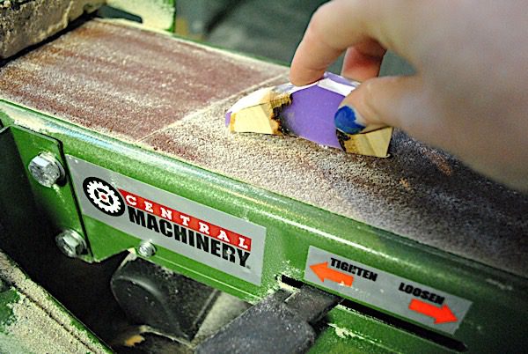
Q: Can u tell how long the wooden block located at [306, 115] is
Use a full sentence.
A: Measured along its longest side, the wooden block located at [306, 115] is about 7cm.
Q: Next: overall length of the arrow direction sticker located at [386, 290]. Use a full sentence.
A: A ruler laid along the arrow direction sticker located at [386, 290] would read about 6cm.
Q: Can u tell how long the white sticker located at [170, 221] is
Use a full sentence.
A: Along its longest axis, the white sticker located at [170, 221] measures 9cm.
